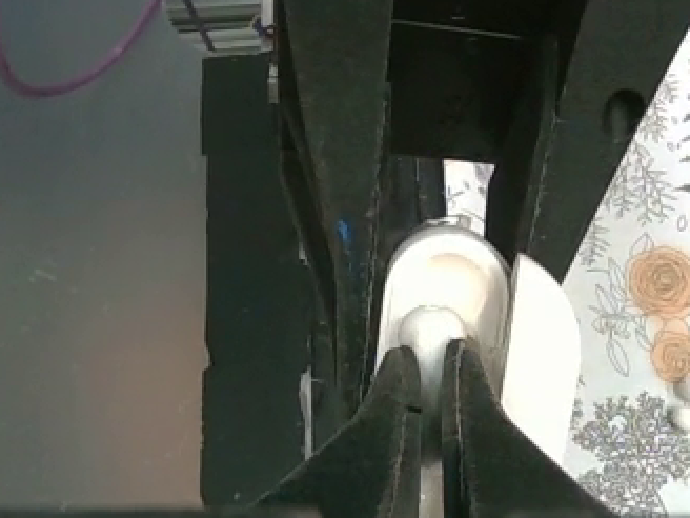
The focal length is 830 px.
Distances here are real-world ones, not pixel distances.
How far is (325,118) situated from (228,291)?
1.032 ft

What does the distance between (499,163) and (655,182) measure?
28.2 centimetres

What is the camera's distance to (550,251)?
160mm

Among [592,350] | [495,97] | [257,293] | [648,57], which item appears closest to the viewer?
[648,57]

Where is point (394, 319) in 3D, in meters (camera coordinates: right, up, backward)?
(0.010, -0.011, -0.158)

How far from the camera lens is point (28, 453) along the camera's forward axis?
17.61 inches

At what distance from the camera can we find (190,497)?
42.7cm

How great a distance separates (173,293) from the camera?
18.24 inches

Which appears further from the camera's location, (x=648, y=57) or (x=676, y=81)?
(x=676, y=81)

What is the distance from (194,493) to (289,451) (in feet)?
0.169

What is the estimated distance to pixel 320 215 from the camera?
16.0 cm

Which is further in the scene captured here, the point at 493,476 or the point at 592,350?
the point at 592,350

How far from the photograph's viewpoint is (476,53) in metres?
0.175

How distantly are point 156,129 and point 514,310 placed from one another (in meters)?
0.387

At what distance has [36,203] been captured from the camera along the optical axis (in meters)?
0.492

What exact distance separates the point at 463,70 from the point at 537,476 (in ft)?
0.375

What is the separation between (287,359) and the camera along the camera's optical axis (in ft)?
1.451

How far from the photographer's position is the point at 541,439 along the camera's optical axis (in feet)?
0.472

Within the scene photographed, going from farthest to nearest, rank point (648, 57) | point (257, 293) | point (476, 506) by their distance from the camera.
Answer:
point (257, 293) → point (648, 57) → point (476, 506)

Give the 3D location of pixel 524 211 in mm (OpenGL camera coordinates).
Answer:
(35, 9, -158)

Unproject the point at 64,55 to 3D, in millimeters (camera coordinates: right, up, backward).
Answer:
(-168, 123, -522)

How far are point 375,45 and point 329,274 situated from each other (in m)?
0.051

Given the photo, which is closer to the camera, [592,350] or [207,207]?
[592,350]
